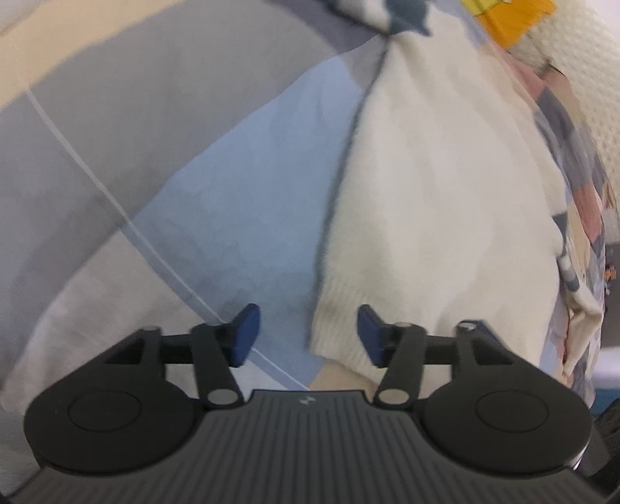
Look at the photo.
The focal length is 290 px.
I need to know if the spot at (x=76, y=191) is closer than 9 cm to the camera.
No
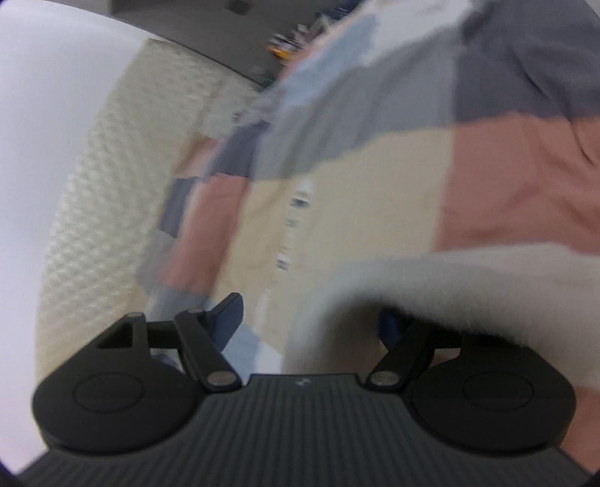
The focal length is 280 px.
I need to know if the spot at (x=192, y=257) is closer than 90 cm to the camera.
Yes
